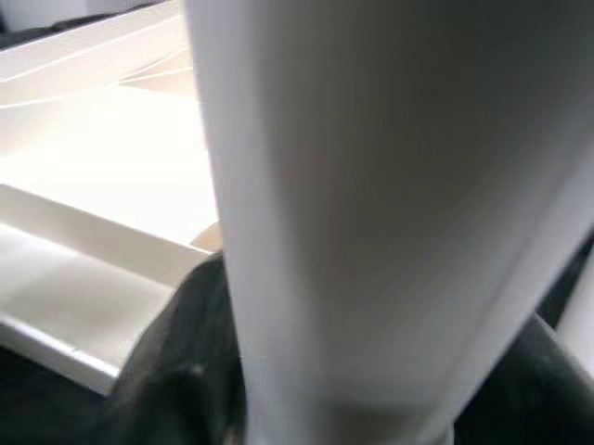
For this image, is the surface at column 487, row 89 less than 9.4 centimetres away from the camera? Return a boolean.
True
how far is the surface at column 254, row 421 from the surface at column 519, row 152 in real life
5.8 centimetres.
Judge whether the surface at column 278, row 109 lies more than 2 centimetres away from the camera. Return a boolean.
True
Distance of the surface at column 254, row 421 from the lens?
6.5 centimetres.
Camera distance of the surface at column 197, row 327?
6.0 centimetres.
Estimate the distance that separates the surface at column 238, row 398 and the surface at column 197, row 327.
1.4 centimetres.
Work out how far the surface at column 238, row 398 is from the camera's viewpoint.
6.2 centimetres.
